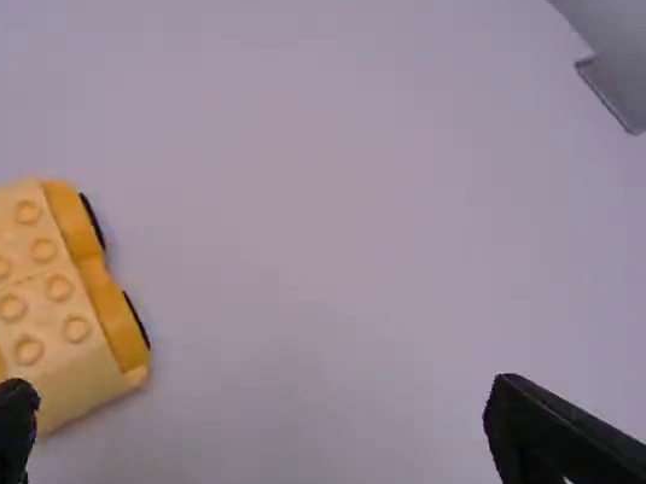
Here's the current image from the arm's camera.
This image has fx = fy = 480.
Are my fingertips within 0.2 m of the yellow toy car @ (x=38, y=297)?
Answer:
Yes
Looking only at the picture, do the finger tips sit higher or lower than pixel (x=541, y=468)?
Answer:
Higher
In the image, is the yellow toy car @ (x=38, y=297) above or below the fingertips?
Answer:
Above
